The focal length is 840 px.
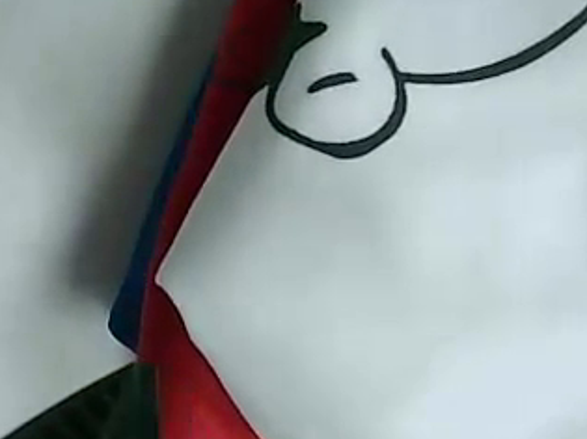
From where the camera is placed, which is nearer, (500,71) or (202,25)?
(500,71)

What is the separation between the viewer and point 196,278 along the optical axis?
0.159 meters

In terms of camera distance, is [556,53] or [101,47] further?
[101,47]

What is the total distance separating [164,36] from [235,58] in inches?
1.56

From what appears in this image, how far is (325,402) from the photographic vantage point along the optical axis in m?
0.160

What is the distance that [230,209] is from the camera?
0.161 meters

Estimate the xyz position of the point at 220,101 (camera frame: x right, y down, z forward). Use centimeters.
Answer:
(-1.6, -2.6, 18.7)

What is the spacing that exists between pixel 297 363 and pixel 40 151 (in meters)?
0.097

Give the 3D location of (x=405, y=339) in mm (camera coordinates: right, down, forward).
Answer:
(21, 23, 160)

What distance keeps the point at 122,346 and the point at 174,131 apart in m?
0.060

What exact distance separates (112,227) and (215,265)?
6.9 centimetres

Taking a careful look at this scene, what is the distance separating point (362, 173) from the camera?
0.162 m

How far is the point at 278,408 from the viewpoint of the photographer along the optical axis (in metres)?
0.162

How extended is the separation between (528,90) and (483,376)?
0.181 ft

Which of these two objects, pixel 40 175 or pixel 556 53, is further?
pixel 40 175

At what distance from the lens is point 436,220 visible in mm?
163

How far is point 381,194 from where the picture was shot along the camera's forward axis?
16.2 cm

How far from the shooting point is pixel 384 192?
16.2cm

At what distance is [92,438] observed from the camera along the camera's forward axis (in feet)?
0.360

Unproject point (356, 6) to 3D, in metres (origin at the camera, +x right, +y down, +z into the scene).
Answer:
(0.012, -0.041, 0.168)
